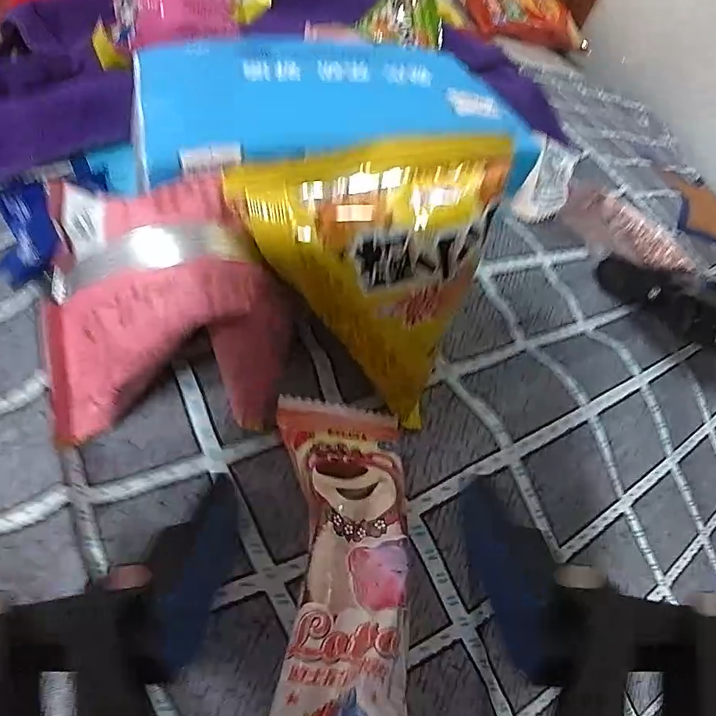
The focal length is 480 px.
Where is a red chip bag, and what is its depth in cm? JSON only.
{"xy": [508, 8], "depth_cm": 43.3}
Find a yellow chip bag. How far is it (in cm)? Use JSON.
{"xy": [378, 229], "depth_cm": 11.0}
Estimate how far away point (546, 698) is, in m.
0.111
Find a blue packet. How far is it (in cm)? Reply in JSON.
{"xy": [213, 103], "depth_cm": 13.3}
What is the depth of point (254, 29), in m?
0.292
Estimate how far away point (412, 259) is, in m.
0.113
